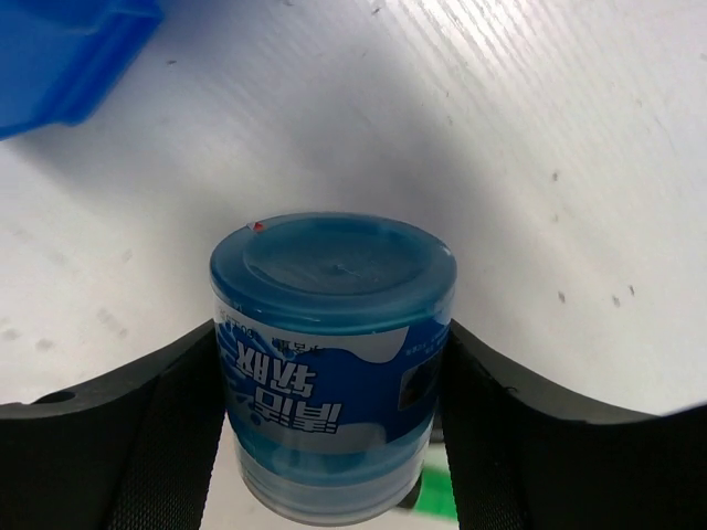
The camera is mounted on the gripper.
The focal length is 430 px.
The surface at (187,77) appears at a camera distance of 14.2 centimetres.
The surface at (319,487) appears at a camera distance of 11.1 centimetres.
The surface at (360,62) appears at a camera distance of 13.7 centimetres.
